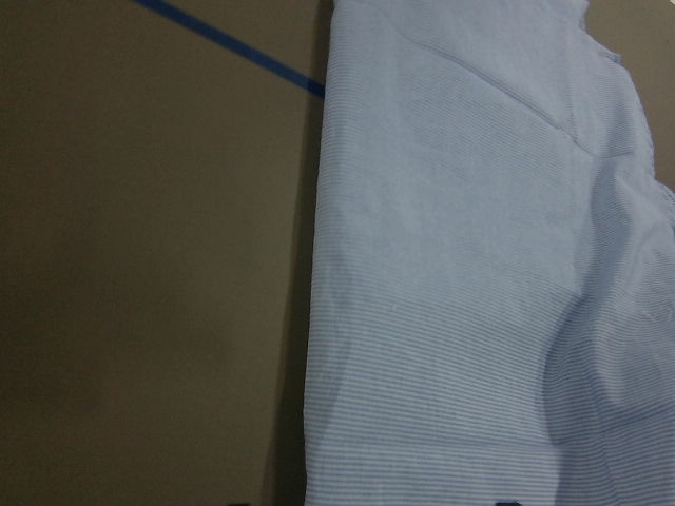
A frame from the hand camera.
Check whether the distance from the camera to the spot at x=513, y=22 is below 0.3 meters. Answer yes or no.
no
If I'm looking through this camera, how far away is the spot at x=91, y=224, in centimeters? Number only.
22.7
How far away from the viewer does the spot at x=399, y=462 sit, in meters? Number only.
0.257
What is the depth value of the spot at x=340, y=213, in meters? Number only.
0.286
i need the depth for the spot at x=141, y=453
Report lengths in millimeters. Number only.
213
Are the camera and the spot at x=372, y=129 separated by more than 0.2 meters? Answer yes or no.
yes
